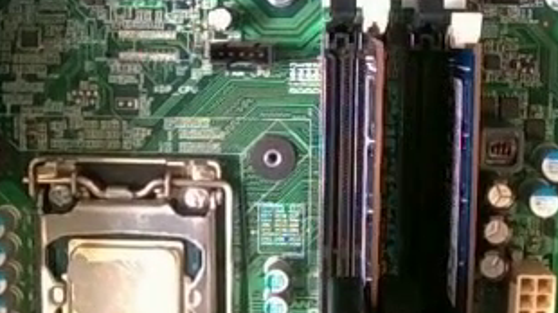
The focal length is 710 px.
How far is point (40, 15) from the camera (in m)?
0.18
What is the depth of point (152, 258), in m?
0.18
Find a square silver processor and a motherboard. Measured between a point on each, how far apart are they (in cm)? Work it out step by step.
Square silver processor: pixel (125, 312), depth ~ 18.6 cm
Motherboard: pixel (29, 184), depth ~ 18.3 cm
Offset in the image plane ~ 4.2 cm
Depth offset = 18.6 - 18.3 = 0.3 cm
Straight-line distance = sqrt(offset in the image plane**2 + depth offset**2) = sqrt(4.2**2 + 0.3**2) = 4.2 cm
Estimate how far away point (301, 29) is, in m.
0.18
